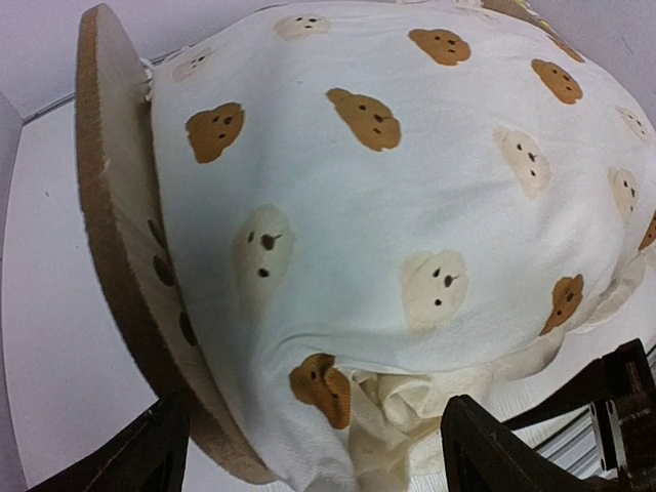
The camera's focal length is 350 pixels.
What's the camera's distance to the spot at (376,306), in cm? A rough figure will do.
13cm
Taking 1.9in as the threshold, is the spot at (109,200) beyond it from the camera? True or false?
true
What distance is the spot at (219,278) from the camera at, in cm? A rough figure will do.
14cm
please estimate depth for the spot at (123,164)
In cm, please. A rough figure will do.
12cm
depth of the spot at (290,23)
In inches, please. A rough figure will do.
7in
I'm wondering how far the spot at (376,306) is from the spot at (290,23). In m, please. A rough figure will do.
0.17m
